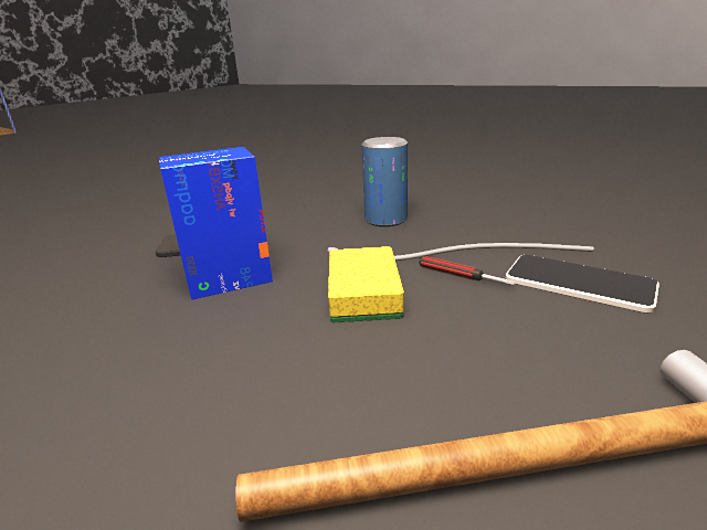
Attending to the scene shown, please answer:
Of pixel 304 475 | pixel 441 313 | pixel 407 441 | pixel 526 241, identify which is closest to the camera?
pixel 304 475

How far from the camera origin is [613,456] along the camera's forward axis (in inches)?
10.78

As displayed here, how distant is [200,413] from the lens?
1.115ft

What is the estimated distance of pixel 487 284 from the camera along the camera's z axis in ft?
1.639

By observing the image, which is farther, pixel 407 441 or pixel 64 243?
pixel 64 243

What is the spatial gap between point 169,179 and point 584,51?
104.02 inches

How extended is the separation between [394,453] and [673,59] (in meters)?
2.698

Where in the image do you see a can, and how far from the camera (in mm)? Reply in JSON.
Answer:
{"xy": [384, 180], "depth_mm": 639}

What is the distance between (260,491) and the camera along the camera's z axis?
0.819 feet

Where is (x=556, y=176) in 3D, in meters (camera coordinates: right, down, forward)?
(0.397, -0.174, 0.878)

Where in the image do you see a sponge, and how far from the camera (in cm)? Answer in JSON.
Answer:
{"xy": [363, 285], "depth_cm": 44.6}

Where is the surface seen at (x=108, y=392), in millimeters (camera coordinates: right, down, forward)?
(-200, 104, 367)

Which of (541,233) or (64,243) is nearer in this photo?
(541,233)

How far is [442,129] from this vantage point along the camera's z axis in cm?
141.9

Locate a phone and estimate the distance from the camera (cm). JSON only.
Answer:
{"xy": [586, 283], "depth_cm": 47.4}

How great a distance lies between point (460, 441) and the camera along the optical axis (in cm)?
27.4

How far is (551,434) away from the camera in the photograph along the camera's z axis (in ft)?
0.898

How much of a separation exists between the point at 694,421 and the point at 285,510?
255mm

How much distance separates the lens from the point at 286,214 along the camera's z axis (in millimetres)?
747

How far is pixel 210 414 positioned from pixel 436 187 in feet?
2.075

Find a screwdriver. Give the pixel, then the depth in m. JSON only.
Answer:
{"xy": [458, 269], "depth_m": 0.512}
